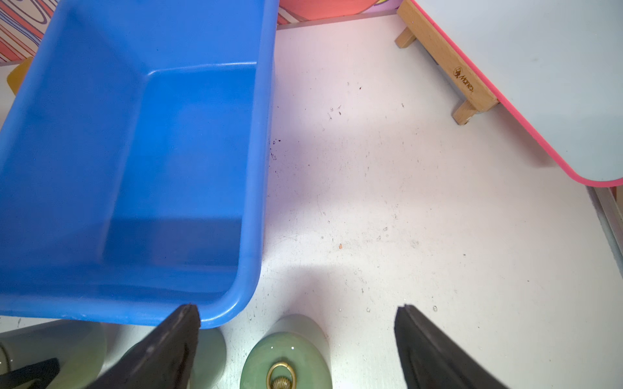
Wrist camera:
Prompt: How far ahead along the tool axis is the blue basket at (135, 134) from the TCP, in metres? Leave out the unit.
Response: 0.317

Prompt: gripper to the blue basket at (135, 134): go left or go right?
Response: left

